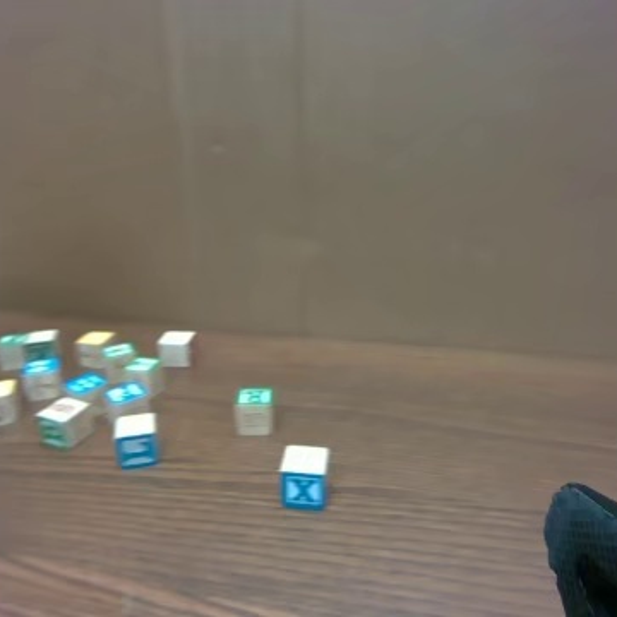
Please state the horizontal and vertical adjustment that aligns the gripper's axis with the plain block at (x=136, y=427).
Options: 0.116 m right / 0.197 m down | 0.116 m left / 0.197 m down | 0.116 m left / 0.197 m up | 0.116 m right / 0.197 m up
0.116 m left / 0.197 m down

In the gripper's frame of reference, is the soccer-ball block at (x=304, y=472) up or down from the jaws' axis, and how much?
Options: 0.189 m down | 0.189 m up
0.189 m down

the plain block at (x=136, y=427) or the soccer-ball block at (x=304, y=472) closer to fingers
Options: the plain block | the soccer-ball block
the soccer-ball block

